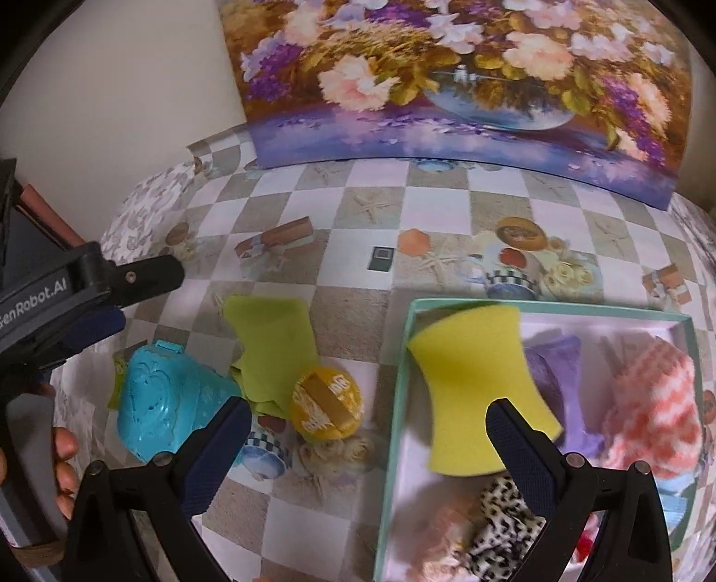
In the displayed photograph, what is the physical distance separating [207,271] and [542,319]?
336 millimetres

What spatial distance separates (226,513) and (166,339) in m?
0.196

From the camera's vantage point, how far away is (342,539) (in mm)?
144

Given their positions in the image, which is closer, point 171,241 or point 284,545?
point 284,545

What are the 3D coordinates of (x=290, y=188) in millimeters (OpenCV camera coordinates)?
(-82, -128, 324)

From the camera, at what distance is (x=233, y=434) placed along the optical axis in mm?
85

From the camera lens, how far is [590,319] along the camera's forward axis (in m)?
0.166

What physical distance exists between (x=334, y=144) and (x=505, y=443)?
13.48 inches

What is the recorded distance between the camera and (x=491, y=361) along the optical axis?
0.142 m

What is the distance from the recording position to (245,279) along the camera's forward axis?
0.892 ft

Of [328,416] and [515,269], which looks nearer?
[328,416]

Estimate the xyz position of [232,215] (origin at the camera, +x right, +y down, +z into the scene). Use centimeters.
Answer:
(-16.1, -9.9, 32.8)

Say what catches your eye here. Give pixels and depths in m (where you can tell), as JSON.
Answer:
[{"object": "teal tray", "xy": [398, 405], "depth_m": 0.160}, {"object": "purple cloth", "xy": [556, 383], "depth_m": 0.132}, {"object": "orange-striped sock", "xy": [655, 405]}]

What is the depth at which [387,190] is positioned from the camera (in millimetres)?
285

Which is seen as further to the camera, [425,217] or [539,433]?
[425,217]

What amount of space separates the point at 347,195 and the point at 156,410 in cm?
26.4

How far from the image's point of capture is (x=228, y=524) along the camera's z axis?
0.518ft

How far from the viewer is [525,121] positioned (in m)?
0.226
